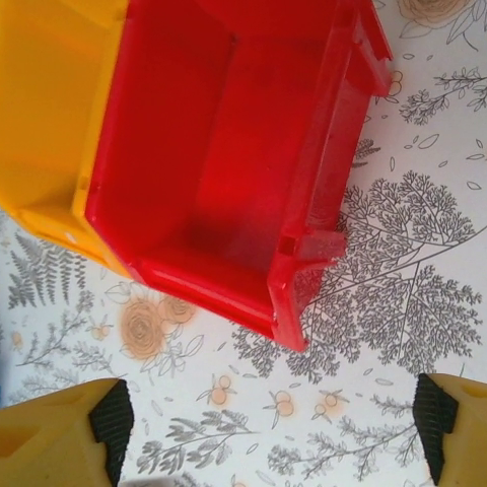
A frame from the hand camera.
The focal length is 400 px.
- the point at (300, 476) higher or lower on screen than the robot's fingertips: Lower
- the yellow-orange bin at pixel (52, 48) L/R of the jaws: Left
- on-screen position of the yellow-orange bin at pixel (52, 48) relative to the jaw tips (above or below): Above
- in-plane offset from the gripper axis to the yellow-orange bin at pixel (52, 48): Left 6 in and up 3 in
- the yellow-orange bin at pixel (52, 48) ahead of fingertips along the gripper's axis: 9 in
